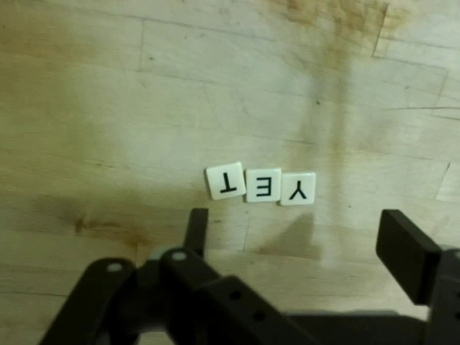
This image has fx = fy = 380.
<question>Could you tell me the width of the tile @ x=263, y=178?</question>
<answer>1.9 cm.</answer>
